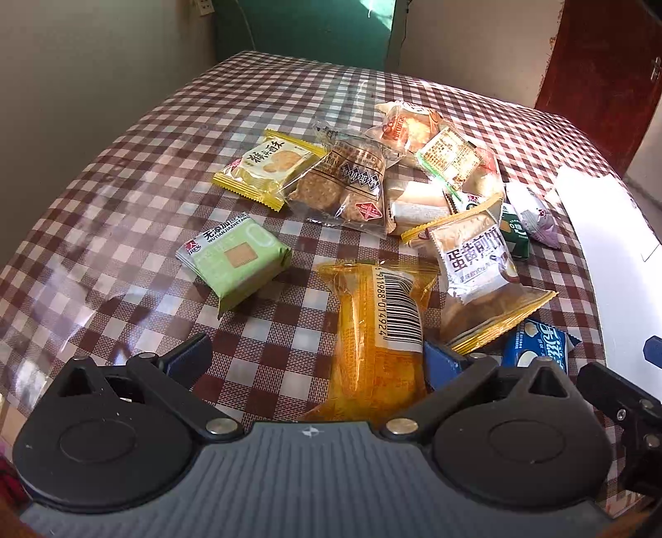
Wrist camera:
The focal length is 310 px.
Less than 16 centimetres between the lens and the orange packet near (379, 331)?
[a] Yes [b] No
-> [a] Yes
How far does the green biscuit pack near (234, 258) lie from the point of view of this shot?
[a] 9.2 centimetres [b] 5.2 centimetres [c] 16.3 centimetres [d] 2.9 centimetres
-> [c] 16.3 centimetres
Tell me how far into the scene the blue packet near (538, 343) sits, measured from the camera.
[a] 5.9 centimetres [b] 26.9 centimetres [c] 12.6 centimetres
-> [c] 12.6 centimetres
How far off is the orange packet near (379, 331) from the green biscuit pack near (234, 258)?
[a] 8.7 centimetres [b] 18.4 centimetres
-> [a] 8.7 centimetres
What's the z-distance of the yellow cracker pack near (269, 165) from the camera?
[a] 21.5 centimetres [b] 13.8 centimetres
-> [a] 21.5 centimetres
